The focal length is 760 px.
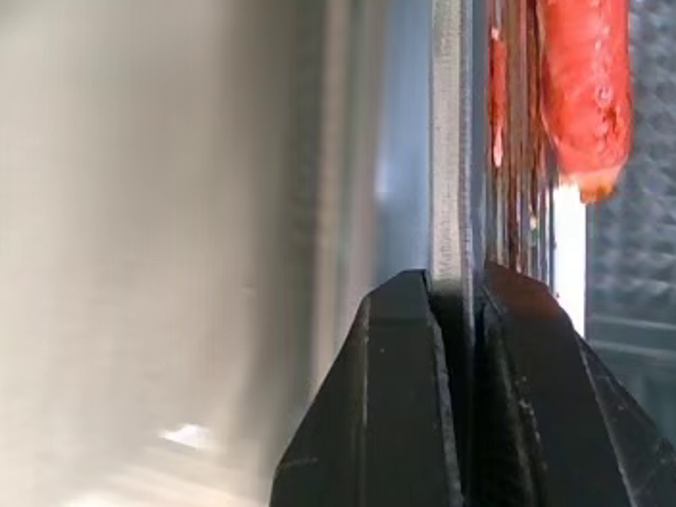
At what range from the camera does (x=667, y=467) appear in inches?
2.43

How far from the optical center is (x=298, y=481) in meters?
0.063

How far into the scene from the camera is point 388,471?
61mm

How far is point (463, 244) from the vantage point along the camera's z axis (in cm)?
8.1

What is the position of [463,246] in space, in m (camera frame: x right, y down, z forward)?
(0.014, -0.001, 0.081)

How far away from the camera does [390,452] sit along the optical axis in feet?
0.204

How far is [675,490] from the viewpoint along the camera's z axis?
60 millimetres

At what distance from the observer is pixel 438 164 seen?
3.17 inches

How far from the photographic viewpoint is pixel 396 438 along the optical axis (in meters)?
0.063

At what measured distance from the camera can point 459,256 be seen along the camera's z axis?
0.081 meters

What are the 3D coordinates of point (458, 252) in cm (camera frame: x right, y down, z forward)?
(1.3, 0.0, 8.1)

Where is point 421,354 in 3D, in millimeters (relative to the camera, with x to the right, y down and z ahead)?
(8, 9, 71)
